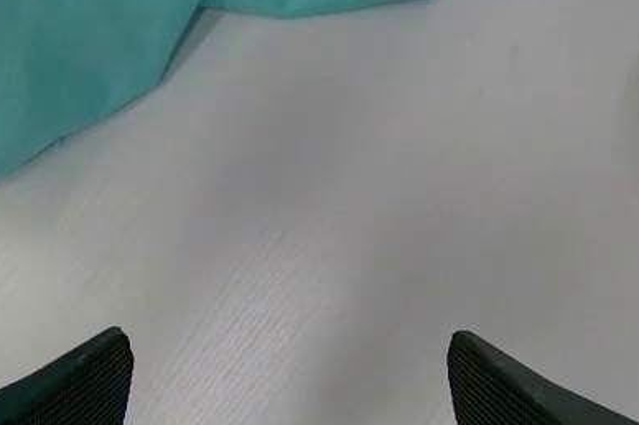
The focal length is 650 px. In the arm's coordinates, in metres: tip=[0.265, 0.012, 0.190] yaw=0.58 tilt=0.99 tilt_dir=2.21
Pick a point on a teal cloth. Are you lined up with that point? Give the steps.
Teal cloth: pixel (4, 7)
Going straight down, the gripper lands at: (324, 346)
Gap right in the picture ≈ -0.151 m
Gap up in the picture ≈ 0.161 m
Picture right, in the arm's axes = (cos(yaw), sin(yaw)) = (cos(0.58), sin(0.58)) = (0.836, 0.548)
Picture up, in the arm's axes = (-sin(yaw), cos(yaw)) = (-0.548, 0.836)
Move = gap right × picture right + gap up × picture up = -0.151 × (0.836, 0.548) + 0.161 × (-0.548, 0.836) = (-0.214, 0.052) m
Goal = tip + move = (0.265, 0.012) + (-0.214, 0.052) = (0.051, 0.064) m
Distance to move = √((-0.214)² + 0.052²) = 0.220 m
Lined up (within 0.02 m)? 0.220 ≥ 0.02, so no
